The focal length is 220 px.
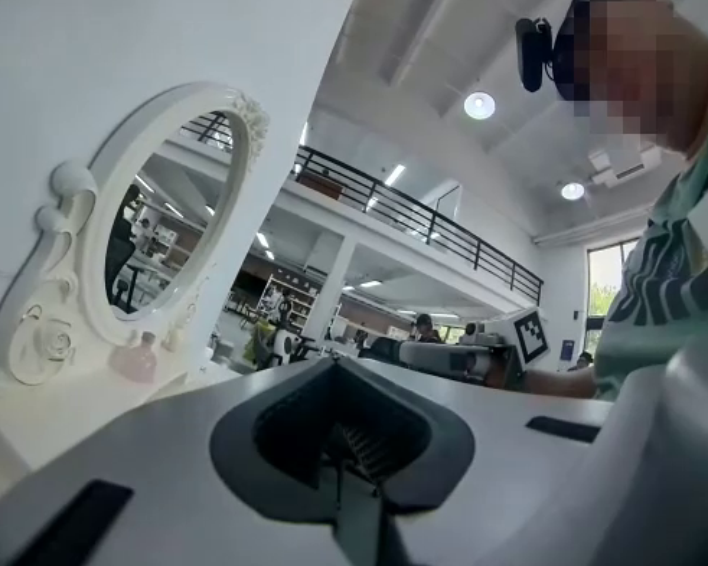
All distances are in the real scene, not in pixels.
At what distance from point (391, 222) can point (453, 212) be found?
5.766ft

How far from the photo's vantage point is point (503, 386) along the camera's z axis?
0.732 ft

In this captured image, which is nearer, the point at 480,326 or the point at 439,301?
the point at 480,326

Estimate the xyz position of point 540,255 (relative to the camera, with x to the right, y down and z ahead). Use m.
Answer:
(5.277, -0.606, 5.160)

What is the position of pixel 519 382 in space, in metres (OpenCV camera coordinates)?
(0.201, 0.127, 0.227)

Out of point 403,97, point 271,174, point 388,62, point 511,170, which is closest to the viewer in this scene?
point 271,174

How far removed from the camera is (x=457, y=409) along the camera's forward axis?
0.196 ft

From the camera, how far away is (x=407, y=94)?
349.7 centimetres

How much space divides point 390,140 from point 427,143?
2.789 ft

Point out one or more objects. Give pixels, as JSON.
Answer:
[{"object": "pink container", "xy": [142, 356]}, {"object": "mirror", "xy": [178, 215]}]

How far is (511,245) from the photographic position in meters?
4.843

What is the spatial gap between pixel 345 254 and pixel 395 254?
84.0 centimetres

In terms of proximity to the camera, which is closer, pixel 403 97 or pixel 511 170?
pixel 403 97

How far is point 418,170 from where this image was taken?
4616mm

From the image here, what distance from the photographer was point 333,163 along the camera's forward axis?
3.368 m

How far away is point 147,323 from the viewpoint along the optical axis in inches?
16.90

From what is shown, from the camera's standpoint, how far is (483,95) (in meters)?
2.424

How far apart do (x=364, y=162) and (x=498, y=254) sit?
144.76 inches
